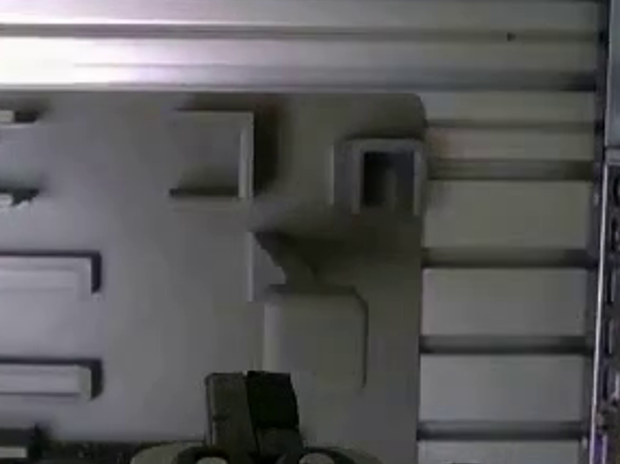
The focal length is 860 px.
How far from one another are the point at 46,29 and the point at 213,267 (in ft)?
0.417

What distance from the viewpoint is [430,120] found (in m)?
0.386

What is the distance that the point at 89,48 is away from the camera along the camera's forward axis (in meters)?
0.361

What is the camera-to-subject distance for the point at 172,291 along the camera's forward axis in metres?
0.370

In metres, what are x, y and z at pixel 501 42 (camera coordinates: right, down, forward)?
(0.083, -0.084, 0.387)

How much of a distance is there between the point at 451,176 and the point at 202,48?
124 mm

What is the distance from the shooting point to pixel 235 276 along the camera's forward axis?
14.70 inches

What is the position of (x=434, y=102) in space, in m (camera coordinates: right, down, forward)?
(0.054, -0.057, 0.386)

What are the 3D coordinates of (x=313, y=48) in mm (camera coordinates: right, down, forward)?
(1, -80, 375)

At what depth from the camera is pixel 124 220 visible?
1.193ft

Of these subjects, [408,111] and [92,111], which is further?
[408,111]

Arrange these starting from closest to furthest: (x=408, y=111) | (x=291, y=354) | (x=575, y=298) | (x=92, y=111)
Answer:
(x=291, y=354)
(x=92, y=111)
(x=408, y=111)
(x=575, y=298)

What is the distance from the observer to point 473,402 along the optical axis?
405mm

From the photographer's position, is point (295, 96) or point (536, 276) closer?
point (295, 96)

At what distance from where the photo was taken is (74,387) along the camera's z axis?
36.0cm

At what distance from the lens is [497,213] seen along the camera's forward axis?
39.6 centimetres

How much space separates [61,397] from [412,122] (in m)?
0.192

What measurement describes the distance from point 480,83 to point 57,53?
0.186 meters

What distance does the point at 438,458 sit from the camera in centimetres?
40.6

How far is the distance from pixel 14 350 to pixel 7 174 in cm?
7.6

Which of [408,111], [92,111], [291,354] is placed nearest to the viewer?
[291,354]

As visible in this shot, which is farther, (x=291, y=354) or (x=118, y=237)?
(x=118, y=237)

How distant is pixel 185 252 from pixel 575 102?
18.4 cm
